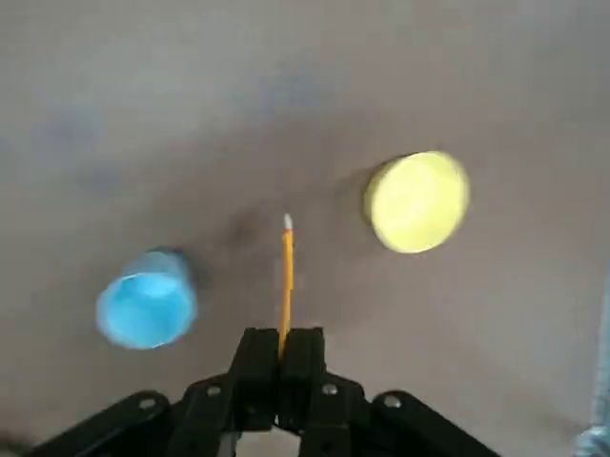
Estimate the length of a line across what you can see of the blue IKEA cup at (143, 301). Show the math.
Real size ≈ 8.6 cm
Edges: (132, 261), (156, 346)
Size in the image = √((156 − 132)² + (346 − 261)²) = 88 px
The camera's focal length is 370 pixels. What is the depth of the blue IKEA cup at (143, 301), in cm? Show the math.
Depth = focal length × real size ÷ size in the image = 370 × 8.6 ÷ 88 = 36.2 cm
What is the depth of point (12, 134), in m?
0.33
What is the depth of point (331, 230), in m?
0.45
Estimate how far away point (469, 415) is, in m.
0.64
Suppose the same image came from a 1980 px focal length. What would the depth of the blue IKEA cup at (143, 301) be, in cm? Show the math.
Depth = focal length × real size ÷ size in the image = 1980 × 8.6 ÷ 88 = 193.5 cm
